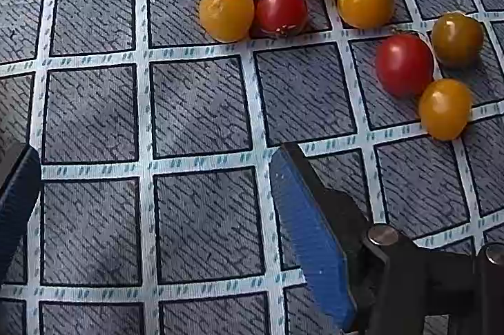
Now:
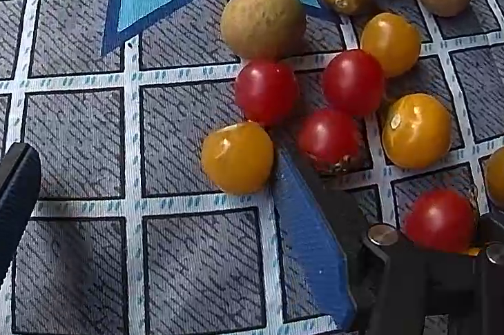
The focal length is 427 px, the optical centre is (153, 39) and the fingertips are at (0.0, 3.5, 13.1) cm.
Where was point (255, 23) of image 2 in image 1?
out of view
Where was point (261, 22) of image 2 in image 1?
out of view
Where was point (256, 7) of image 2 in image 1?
out of view
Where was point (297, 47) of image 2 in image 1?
out of view
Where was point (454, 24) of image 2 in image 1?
out of view
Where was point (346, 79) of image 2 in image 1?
out of view
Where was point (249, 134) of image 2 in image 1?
out of view
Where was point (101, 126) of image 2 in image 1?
[116, 2]
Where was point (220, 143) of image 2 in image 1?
out of view
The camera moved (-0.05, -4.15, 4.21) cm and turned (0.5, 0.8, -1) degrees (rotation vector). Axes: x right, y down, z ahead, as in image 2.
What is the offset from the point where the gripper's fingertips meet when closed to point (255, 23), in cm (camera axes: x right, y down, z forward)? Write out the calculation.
Match in image 1: out of view, so can't triangulate
Depth: about 12.5 cm
Right of the camera = (x - centre x) * depth / focal length = (255 - 153) * 12.5 / 427 = 3.0 cm
Down from the camera = (y - centre y) * depth / focal length = (23 - 39) * 12.5 / 427 = -0.5 cm
Offset = (right, down, depth) - fingertips = (3.0, -0.5, 12.5) - (0.0, 3.5, 13.1) = (3.0, -4.0, -0.6) cm
Is that point where the fingertips would close? no
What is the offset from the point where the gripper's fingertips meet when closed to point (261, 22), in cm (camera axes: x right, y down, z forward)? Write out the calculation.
Match in image 1: out of view, so can't triangulate
Depth: about 12.5 cm
Right of the camera = (x - centre x) * depth / focal length = (261 - 153) * 12.5 / 427 = 3.2 cm
Down from the camera = (y - centre y) * depth / focal length = (22 - 39) * 12.5 / 427 = -0.5 cm
Offset = (right, down, depth) - fingertips = (3.2, -0.5, 12.5) - (0.0, 3.5, 13.1) = (3.2, -4.0, -0.6) cm
Is that point where the fingertips would close? no
